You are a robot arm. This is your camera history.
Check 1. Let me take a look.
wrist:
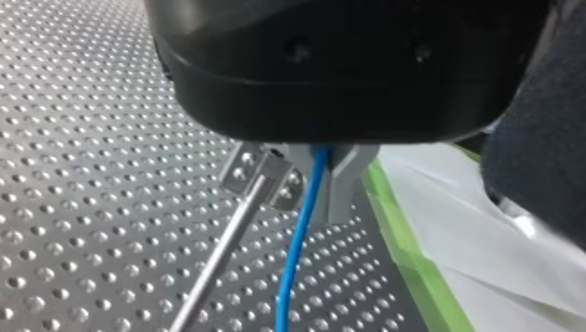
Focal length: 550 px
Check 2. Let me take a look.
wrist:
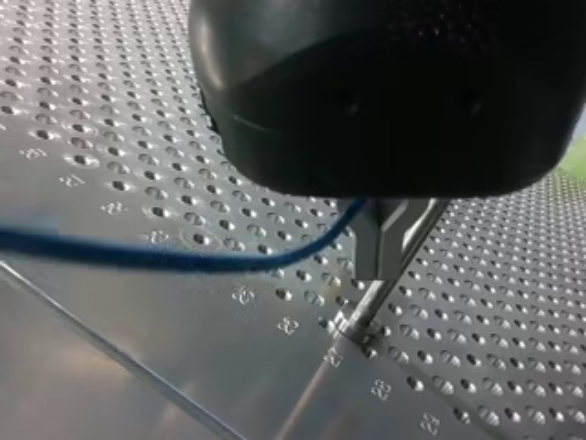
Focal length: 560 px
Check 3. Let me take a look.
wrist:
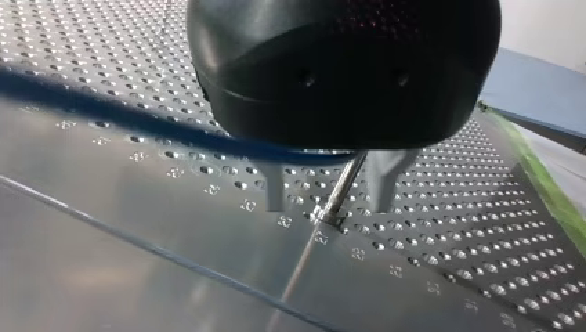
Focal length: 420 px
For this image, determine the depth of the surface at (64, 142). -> 0.198 m, roughly.
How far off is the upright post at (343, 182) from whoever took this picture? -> 0.218 m, roughly.
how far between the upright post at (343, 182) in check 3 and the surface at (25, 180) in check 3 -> Around 0.141 m.
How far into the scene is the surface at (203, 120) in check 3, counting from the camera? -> I'd say 0.275 m.
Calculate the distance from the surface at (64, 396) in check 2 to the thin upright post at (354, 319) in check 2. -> ~0.108 m
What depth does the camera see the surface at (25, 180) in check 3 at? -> Close to 0.167 m.
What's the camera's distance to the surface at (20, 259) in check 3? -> Close to 0.134 m.
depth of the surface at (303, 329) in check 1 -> I'd estimate 0.322 m.
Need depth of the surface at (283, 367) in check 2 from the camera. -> Roughly 0.182 m.
